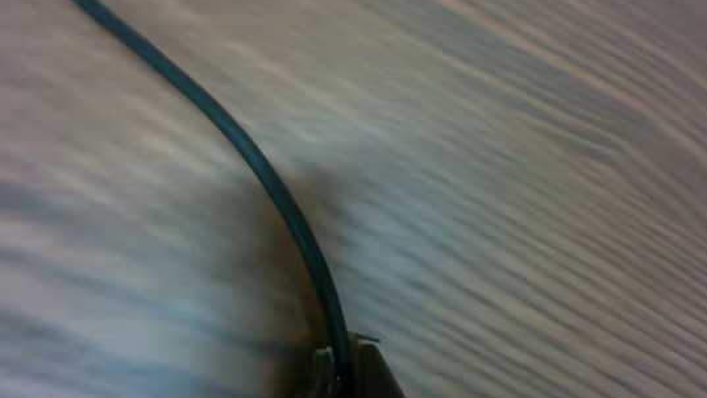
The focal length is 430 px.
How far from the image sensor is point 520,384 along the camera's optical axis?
0.342 feet

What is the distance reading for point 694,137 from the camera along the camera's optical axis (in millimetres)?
123

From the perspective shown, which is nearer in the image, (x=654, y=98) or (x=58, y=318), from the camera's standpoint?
(x=58, y=318)

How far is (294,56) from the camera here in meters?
0.108

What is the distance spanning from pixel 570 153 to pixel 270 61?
3.28 inches

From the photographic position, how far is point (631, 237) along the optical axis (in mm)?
115

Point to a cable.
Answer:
(266,182)

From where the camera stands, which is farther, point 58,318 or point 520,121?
point 520,121

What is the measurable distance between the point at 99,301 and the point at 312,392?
55mm

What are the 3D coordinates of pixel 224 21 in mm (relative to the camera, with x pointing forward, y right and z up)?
(107, -32, 44)

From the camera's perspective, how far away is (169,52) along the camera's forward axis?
0.104 m

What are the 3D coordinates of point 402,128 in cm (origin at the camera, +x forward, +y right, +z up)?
(11.0, 1.2, 1.8)

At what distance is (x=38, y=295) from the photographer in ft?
0.299

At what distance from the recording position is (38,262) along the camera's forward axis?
0.092 meters

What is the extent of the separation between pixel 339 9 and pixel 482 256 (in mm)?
74

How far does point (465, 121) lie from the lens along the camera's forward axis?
11.3cm

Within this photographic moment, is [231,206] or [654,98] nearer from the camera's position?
[231,206]

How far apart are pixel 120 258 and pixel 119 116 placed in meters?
0.033
